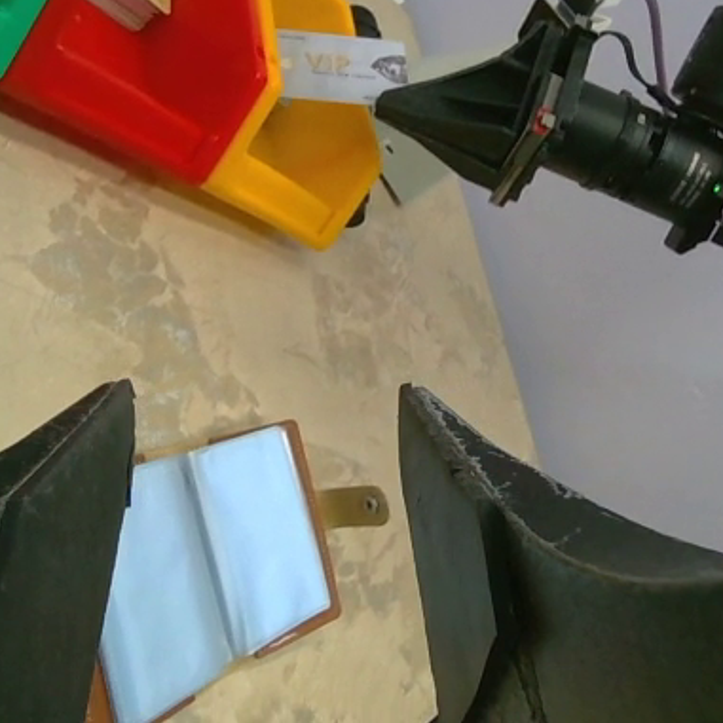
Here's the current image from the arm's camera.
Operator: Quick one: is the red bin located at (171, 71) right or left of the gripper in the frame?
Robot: left
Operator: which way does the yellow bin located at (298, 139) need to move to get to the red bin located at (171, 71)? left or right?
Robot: left
